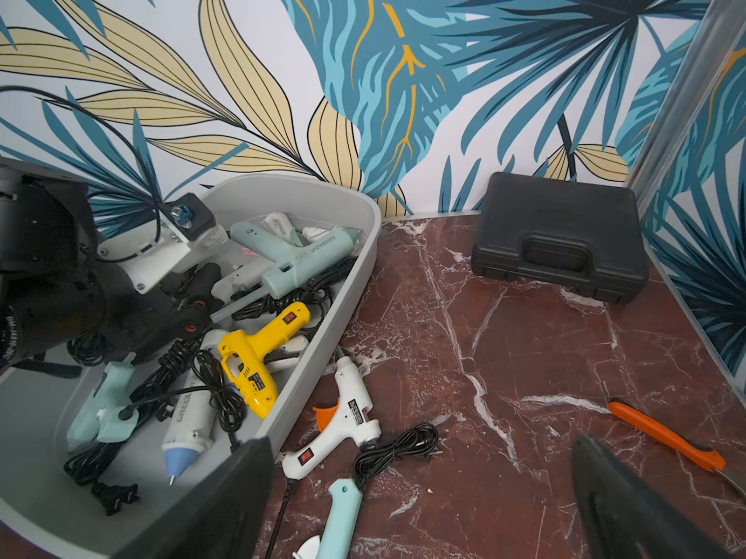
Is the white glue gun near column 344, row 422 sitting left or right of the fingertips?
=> left
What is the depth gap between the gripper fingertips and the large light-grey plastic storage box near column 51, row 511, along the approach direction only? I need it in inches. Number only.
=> 4.2
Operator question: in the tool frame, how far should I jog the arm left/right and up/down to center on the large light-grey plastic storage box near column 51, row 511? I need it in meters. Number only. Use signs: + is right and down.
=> (-0.346, 0.229)
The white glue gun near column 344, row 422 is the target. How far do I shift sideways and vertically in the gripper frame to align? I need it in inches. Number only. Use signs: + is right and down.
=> (-3.5, 8.6)
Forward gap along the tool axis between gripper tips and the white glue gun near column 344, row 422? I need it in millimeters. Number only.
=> 193
